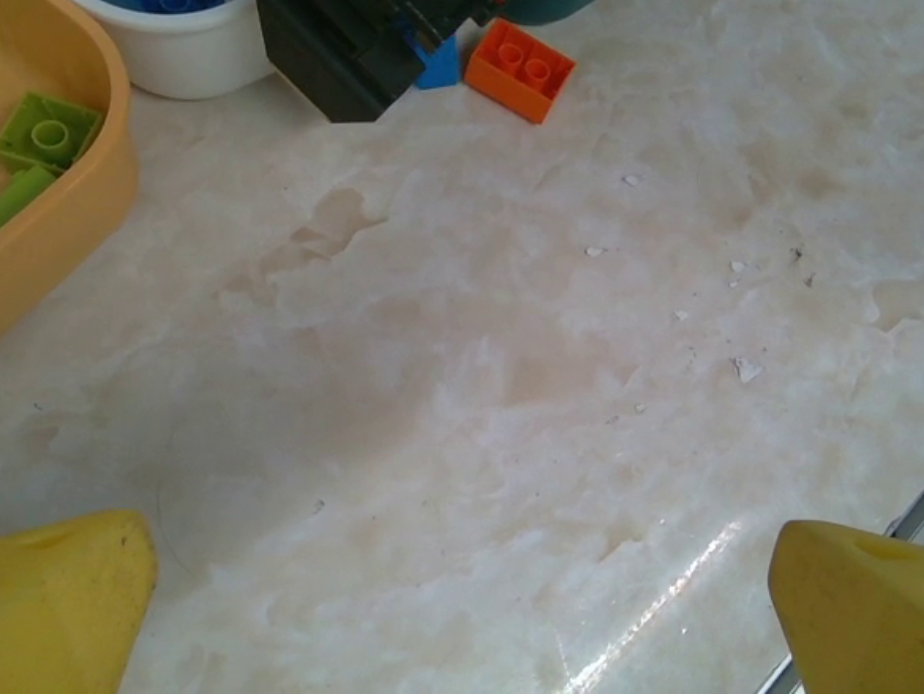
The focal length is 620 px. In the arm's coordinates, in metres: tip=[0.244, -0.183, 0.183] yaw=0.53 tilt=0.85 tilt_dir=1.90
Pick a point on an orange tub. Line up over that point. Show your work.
Orange tub: at (32, 41)
Where the gripper would land: (369, 554)
Error right in the picture ~ -0.155 m
Error up in the picture ~ 0.197 m
Picture right, in the arm's axes = (cos(yaw), sin(yaw)) = (cos(0.53), sin(0.53)) = (0.863, 0.506)
Picture up, in the arm's axes = (-sin(yaw), cos(yaw)) = (-0.506, 0.863)
Move = error right * picture right + error up * picture up = -0.155 * (0.863, 0.506) + 0.197 * (-0.506, 0.863) = (-0.233, 0.092) m
New position = tip + move = (0.244, -0.183) + (-0.233, 0.092) = (0.011, -0.091) m
Distance to move = sqrt((-0.233)**2 + 0.092**2) = 0.251 m
Lined up before moving (within 0.02 m)? 0.251 >= 0.02, so no
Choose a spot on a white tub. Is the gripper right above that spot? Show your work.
White tub: at (201, 54)
Where the gripper would land: (369, 554)
Error right in the picture ~ -0.083 m
Error up in the picture ~ 0.185 m
Picture right, in the arm's axes = (cos(yaw), sin(yaw)) = (cos(0.53), sin(0.53)) = (0.863, 0.506)
Picture up, in the arm's axes = (-sin(yaw), cos(yaw)) = (-0.506, 0.863)
Move = error right * picture right + error up * picture up = -0.083 * (0.863, 0.506) + 0.185 * (-0.506, 0.863) = (-0.165, 0.118) m
New position = tip + move = (0.244, -0.183) + (-0.165, 0.118) = (0.079, -0.065) m
Distance to move = sqrt((-0.165)**2 + 0.118**2) = 0.203 m
Lined up (within 0.02 m)? 0.203 >= 0.02, so no
